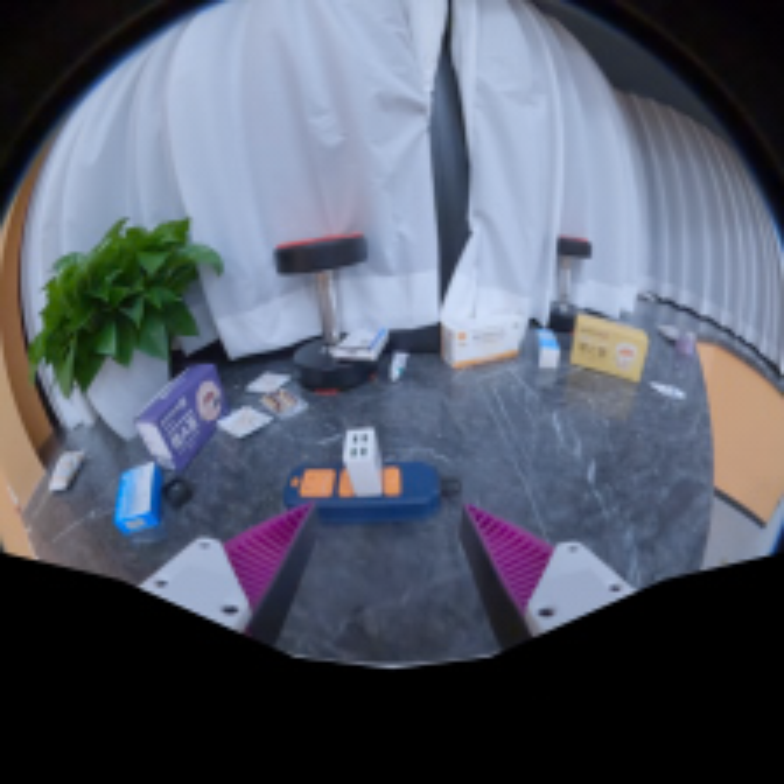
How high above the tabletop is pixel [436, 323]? 3.1 in
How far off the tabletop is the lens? 10.6 in
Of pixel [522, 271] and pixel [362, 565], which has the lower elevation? Pixel [362, 565]
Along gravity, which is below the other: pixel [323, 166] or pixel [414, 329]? Pixel [414, 329]
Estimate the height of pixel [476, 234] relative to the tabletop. 10.2 in
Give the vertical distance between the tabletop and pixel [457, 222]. 11.2 in
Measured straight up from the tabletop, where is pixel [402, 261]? 8.1 in
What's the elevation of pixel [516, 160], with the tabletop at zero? 17.1 in
